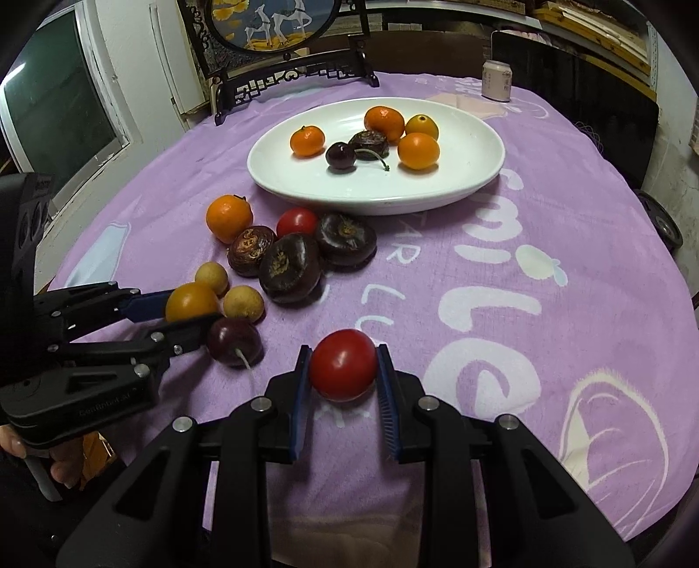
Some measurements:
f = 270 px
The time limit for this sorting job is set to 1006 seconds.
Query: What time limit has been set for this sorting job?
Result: The time limit is 1006 seconds.
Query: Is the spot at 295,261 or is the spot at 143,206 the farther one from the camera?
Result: The spot at 143,206
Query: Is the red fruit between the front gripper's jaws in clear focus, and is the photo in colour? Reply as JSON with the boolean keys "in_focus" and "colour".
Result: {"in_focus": true, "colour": true}
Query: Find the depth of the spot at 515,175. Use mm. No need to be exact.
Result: 214 mm
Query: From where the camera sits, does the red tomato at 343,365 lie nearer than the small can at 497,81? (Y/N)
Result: Y
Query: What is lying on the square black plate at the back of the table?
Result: The plate is actually white and oval, and it holds small orange and dark fruits.
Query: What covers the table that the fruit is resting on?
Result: The table is covered with a purple cloth that has pale lettering and drawings on it.
